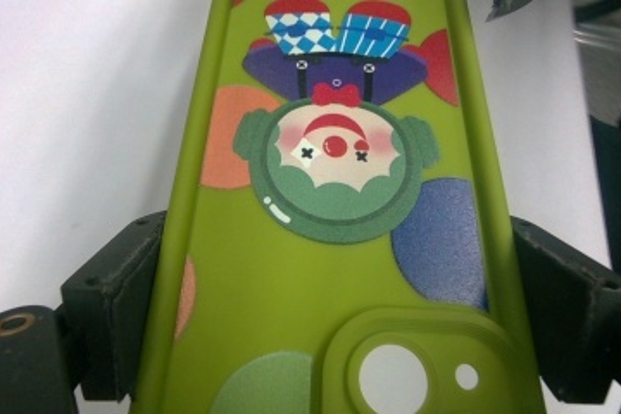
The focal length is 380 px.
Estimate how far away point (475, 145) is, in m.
0.081
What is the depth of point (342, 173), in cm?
7.9
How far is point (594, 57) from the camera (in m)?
1.260
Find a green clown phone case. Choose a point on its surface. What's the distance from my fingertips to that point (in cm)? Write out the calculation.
Where the fingertips would meet: pixel (327, 228), depth ≈ 11.2 cm
Green clown phone case: pixel (337, 306), depth ≈ 6.9 cm
Ahead = object depth − fingertip depth = 6.9 − 11.2 = -4.3 cm
Right of the fingertips ≈ -0.2 cm
Down from the fingertips ≈ 1.2 cm
Distance = √(ahead² + right² + down²) = √((-4.3)² + (-0.2)² + 1.2²) = 4.5 cm
